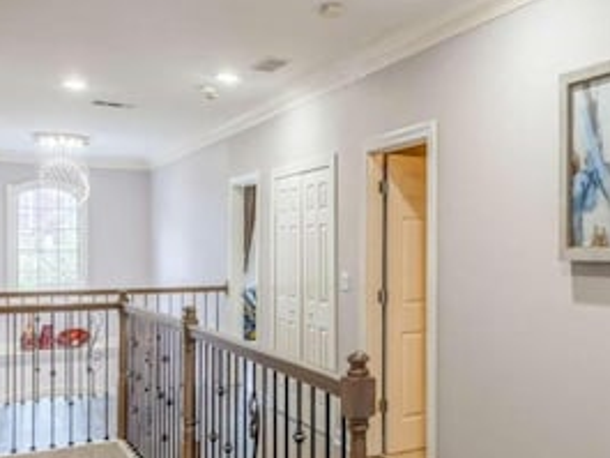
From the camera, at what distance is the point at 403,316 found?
4817 millimetres

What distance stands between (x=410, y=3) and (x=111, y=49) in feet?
7.16

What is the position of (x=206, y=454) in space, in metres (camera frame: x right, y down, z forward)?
(-0.45, 1.09, 3.75)

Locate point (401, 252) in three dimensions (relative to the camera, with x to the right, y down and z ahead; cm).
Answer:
(64, 15, 479)

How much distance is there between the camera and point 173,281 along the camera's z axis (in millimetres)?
9651

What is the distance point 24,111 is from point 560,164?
5.79m

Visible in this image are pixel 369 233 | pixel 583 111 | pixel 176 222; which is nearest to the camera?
pixel 583 111

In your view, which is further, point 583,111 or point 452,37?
point 452,37

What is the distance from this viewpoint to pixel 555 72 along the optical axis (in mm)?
3116

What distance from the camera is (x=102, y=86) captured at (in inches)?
247

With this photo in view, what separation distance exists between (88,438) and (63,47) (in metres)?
2.63

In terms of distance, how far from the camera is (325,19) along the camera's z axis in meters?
4.24

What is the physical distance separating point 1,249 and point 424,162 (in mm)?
7148

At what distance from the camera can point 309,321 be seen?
18.5ft

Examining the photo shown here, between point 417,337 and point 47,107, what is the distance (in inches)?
166

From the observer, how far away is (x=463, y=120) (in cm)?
379

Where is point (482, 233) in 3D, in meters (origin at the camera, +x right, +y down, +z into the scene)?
(0.90, 0.02, 3.65)

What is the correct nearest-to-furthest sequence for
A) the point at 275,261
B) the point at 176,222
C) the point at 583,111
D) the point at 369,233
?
the point at 583,111
the point at 369,233
the point at 275,261
the point at 176,222

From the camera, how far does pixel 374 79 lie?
4776 mm

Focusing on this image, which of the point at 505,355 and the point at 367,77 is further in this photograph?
the point at 367,77

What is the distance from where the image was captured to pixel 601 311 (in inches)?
113

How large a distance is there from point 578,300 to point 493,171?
2.76 feet
